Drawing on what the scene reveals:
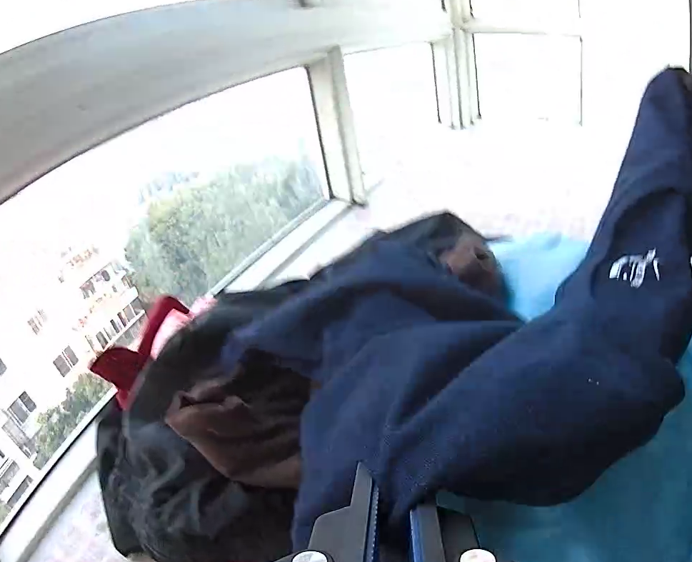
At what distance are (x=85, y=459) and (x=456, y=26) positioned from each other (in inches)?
62.39

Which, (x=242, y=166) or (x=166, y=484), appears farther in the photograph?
(x=242, y=166)

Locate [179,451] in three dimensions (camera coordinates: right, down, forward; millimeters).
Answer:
(-144, 137, 331)

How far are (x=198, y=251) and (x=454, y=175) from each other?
68.2 centimetres

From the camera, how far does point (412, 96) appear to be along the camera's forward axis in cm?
138.2

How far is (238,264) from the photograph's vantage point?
2.592 feet

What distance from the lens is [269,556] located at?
0.324 m

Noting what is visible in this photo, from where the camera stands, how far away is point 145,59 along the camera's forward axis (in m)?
0.457

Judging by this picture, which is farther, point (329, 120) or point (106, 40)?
point (329, 120)

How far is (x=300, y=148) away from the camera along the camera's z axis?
0.901 metres

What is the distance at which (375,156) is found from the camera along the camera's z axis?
1201mm

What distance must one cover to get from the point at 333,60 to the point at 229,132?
274 millimetres

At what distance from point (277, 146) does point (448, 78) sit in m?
0.877

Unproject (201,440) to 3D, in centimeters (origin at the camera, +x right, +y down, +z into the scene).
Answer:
(-11.7, 12.1, 31.7)

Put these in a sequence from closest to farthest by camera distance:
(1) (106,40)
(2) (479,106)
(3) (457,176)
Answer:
(1) (106,40)
(3) (457,176)
(2) (479,106)

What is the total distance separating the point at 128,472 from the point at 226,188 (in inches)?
20.14

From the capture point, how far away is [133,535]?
1.147ft

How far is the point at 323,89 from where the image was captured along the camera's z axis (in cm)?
84.3

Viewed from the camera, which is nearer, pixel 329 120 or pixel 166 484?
pixel 166 484

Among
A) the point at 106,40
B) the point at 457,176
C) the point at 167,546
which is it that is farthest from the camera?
the point at 457,176

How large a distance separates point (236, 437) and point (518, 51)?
151.5 cm

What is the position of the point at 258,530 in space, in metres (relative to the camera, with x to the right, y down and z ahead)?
(-0.080, 0.207, 0.323)

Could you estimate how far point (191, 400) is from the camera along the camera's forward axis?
1.074ft
